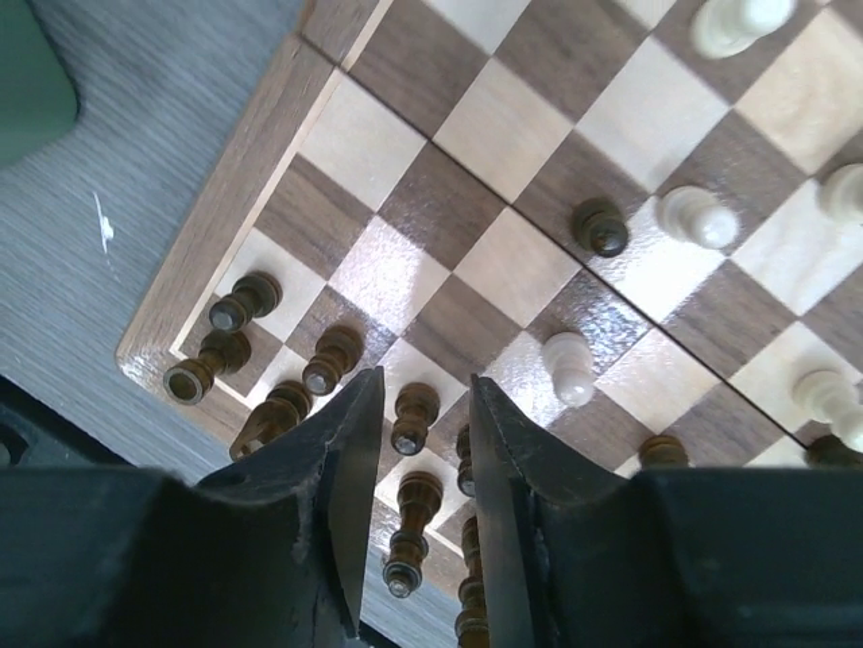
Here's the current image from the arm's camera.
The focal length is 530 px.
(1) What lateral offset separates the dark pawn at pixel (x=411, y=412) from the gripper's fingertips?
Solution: left: 0.2 in
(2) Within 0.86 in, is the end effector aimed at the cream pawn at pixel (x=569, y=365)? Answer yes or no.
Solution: no
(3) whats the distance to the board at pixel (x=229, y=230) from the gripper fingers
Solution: 3.4 in
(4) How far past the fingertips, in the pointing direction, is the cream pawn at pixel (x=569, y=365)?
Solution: 0.4 in
